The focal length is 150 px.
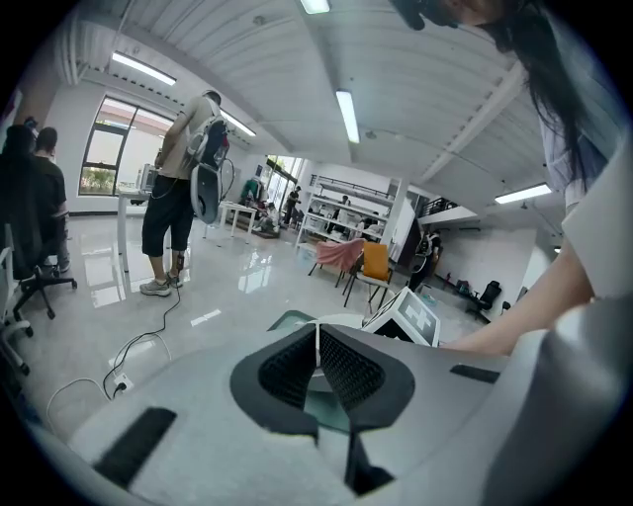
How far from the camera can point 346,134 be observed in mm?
2698

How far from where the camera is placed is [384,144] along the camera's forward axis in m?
2.565

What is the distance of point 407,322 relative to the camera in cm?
13.3

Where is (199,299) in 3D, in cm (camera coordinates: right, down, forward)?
(-108.9, 44.5, 113.7)

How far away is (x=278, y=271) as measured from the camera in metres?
2.320

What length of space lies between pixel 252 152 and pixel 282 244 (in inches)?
134.36

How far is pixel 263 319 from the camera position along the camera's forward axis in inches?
49.72

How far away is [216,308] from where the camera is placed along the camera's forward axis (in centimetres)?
114.1

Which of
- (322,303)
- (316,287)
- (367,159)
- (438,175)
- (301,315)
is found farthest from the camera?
(367,159)

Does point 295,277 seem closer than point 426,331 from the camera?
No

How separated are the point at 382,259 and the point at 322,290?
3.136ft

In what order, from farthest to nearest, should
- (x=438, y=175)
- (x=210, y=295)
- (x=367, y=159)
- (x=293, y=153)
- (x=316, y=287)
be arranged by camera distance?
(x=293, y=153) > (x=367, y=159) > (x=438, y=175) > (x=316, y=287) > (x=210, y=295)

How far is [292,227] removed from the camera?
4.607 metres

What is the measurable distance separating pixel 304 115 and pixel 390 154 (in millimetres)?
2039

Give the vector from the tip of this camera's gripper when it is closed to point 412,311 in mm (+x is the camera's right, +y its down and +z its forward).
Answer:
(104, 17, 42)

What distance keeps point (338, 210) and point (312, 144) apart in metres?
1.992

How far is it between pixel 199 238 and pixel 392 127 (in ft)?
13.215

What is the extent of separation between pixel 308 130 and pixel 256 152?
2.299 meters

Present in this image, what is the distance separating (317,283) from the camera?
7.757ft

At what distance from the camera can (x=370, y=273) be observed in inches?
74.72

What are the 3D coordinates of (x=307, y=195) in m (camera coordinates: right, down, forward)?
(-0.355, -1.946, 4.937)

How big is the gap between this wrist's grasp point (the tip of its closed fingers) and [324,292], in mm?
2103

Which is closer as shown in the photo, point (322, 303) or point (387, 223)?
point (322, 303)

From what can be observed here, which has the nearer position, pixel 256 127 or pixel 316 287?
pixel 316 287

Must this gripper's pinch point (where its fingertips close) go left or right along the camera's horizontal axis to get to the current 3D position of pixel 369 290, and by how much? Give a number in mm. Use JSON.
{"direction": "right", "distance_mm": 964}

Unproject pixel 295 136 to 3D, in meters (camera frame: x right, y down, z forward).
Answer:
(-0.584, -3.030, 3.349)

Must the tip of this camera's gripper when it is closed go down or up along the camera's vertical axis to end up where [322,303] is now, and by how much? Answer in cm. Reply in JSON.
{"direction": "down", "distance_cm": 60.5}
